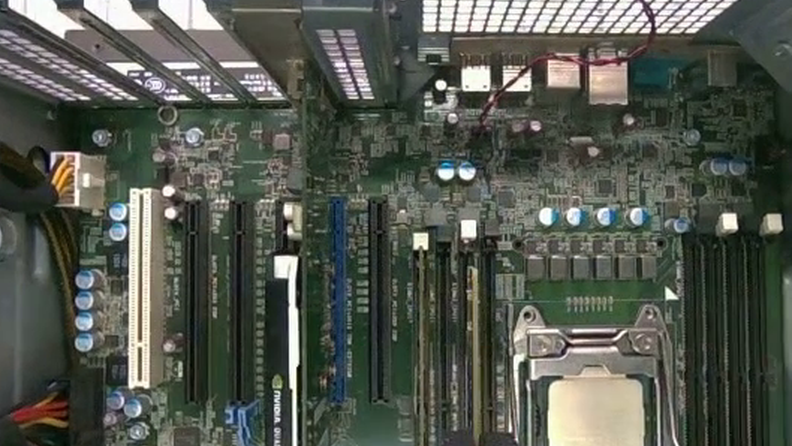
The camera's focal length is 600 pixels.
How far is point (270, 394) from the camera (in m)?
0.198
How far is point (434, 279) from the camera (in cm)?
26.8
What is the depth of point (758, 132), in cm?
27.8
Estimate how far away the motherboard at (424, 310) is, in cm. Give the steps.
True span ~ 31.3 cm
Edges: (87, 337), (778, 283)
Apparent span = sqrt((778 - 87)**2 + (337 - 283)**2) = 693 px
Depth = focal length * true span / apparent span = 600 * 31.3 / 693 = 27.1 cm
